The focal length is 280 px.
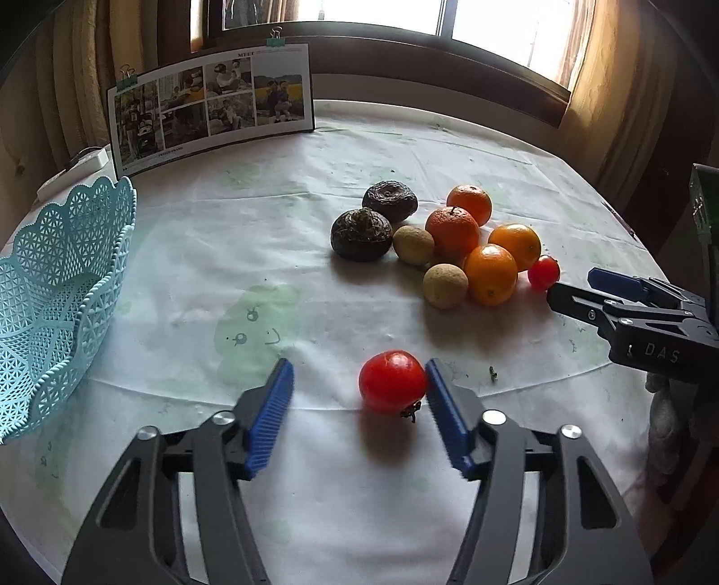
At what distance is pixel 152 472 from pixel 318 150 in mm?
327

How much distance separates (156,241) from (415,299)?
0.20 metres

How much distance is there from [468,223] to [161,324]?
205mm

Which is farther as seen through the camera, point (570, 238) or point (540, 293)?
point (570, 238)

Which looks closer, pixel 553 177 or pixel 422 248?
pixel 422 248

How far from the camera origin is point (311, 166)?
10.28 inches

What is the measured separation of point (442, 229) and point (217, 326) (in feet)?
0.49

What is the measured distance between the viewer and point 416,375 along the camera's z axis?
0.11 meters

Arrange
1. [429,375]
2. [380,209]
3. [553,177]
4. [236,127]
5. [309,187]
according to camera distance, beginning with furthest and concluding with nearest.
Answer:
[553,177]
[236,127]
[309,187]
[380,209]
[429,375]

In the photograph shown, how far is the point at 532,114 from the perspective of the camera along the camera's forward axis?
2.010ft

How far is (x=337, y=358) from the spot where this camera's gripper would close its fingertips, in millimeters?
11

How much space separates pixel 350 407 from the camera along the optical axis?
0.12m

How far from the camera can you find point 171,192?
222mm

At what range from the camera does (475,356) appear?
0.14m

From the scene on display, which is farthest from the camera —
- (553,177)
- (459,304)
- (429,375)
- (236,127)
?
(553,177)

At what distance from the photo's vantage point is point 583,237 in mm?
249

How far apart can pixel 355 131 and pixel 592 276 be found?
344 mm

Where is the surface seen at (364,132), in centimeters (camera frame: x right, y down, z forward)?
(1.0, -23.3, 34.6)

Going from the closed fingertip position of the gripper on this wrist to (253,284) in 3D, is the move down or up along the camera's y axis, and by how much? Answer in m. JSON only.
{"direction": "up", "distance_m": 0.042}

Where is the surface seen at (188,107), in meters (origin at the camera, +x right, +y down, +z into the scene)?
(-0.218, -0.244, 0.246)

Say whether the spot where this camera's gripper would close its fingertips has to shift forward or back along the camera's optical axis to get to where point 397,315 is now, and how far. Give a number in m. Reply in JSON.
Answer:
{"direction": "forward", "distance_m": 0.024}

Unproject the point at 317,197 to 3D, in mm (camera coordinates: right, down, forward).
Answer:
(-34, -83, 223)

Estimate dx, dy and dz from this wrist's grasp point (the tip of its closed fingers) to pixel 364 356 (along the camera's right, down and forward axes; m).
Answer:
(0.004, -0.004, 0.006)

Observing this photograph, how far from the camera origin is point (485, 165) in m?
0.33

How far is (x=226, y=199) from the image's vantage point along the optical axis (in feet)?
0.71

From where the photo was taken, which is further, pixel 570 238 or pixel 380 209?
pixel 570 238

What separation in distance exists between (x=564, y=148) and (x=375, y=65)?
26.61 inches
